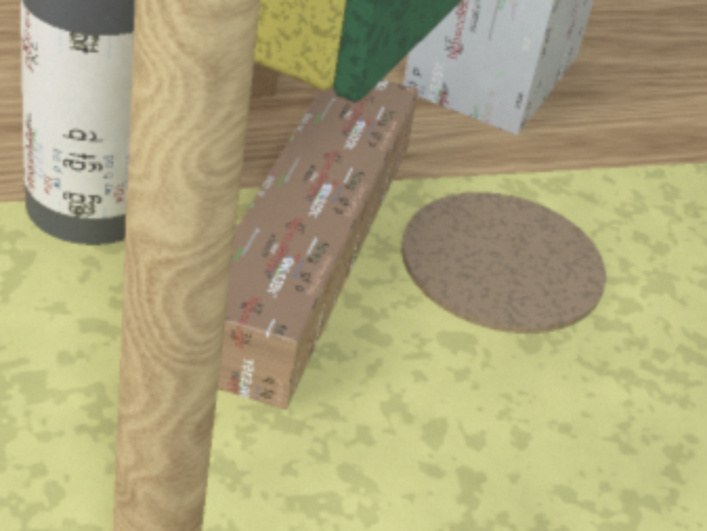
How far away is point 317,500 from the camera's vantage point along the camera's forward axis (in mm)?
472

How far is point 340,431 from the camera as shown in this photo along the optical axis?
49.9 cm

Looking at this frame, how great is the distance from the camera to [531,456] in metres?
0.503

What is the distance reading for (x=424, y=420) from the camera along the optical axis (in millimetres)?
509

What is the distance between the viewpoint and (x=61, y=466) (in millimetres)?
468

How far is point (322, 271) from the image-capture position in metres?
0.511

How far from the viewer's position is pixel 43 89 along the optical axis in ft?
1.690

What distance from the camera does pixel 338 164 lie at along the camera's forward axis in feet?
1.857
